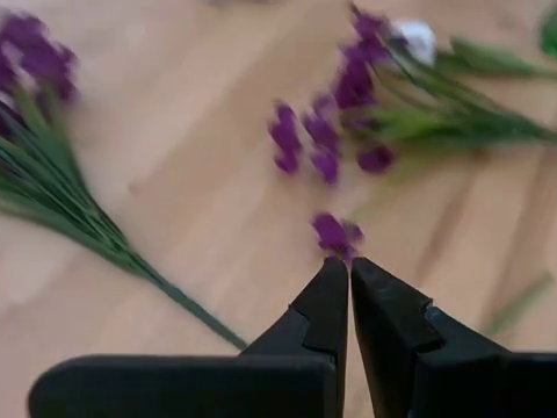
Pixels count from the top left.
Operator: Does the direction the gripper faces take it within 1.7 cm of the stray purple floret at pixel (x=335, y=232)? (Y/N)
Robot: N
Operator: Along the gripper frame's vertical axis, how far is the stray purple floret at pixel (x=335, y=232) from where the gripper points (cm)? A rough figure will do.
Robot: You'd move 3 cm down.
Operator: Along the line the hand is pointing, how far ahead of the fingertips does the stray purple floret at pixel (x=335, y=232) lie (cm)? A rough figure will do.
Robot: Still 11 cm.
